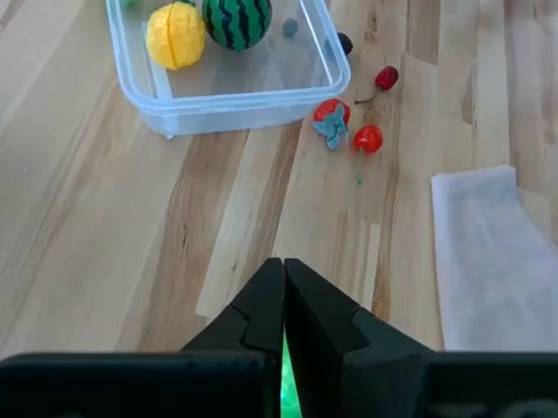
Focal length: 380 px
Prompt: Camera view: the toy watermelon seen at <235, 17> left or right of the gripper? Format: JSON
Response: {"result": "left"}

Prompt: From the tips of the fingers, how far is it to the yellow fruit seen at <176, 30>? I need it in millimetres. Format: JSON
Response: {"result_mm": 267}

Prompt: Tell me whether the jaws would still fall short of the toy watermelon seen at <235, 17> once pushed 180 mm along their axis. Format: JSON
Response: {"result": true}

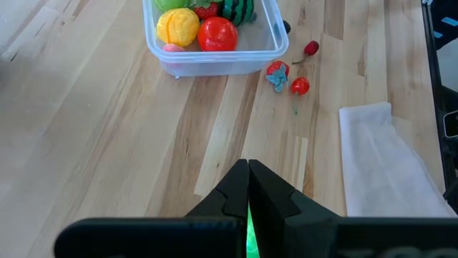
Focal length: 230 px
Prompt: Camera view: the strawberry seen at <209, 11> left or right of the gripper? Format: JSON
Response: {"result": "left"}

Prompt: From the tips of the fingers, how far is it to the small watermelon seen at <234, 13>? I need it in millimetres. Format: JSON
Response: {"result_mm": 294}

Prompt: Tell me whether the jaws would still fall short of the strawberry seen at <209, 11> once pushed 210 mm along their axis. Format: JSON
Response: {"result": true}

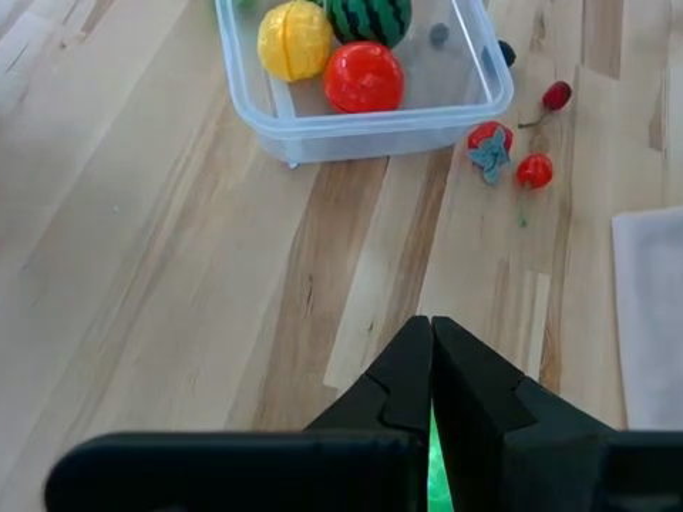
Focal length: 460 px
Prompt: Camera view: the red ball seen at <362, 76> left or right of the gripper? Format: JSON
Response: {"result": "left"}

Prompt: From the tips of the fingers, how far is it to the yellow fruit seen at <296, 30>? I need it in millimetres. Format: JSON
Response: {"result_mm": 270}

Prompt: Tell me whether the jaws would still fall short of the small green watermelon seen at <372, 26> once pushed 200 mm along their axis. Format: JSON
Response: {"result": true}

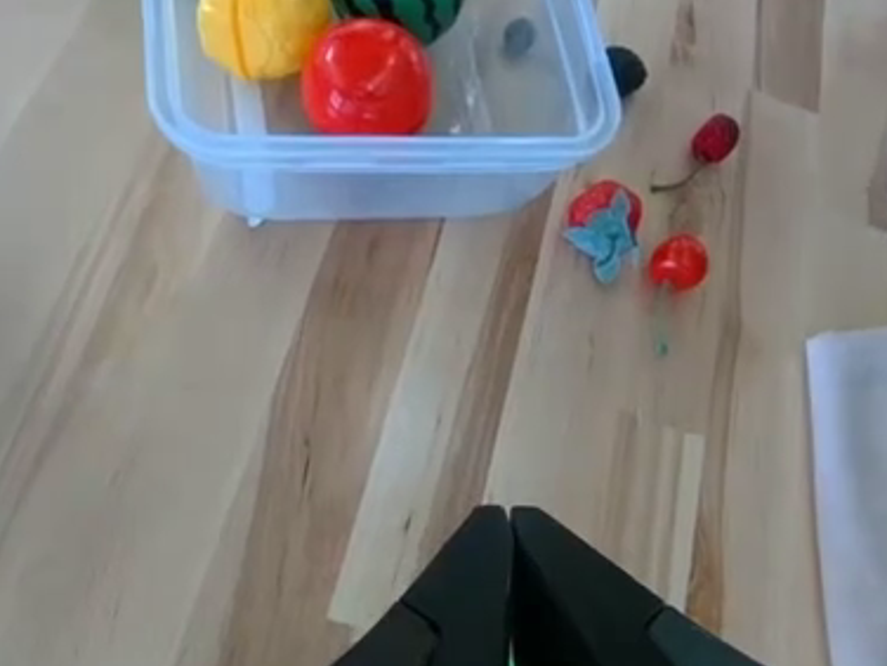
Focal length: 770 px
Prompt: Camera view: the red ball seen at <364, 79> left or right of the gripper? Format: JSON
Response: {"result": "left"}

Prompt: From the tips of the fingers, how far is it to the yellow fruit seen at <265, 17>? I need it in millimetres. Format: JSON
Response: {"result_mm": 275}

Prompt: Tell me whether the jaws would still fall short of the red ball seen at <364, 79> once pushed 100 mm along their axis. Format: JSON
Response: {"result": true}

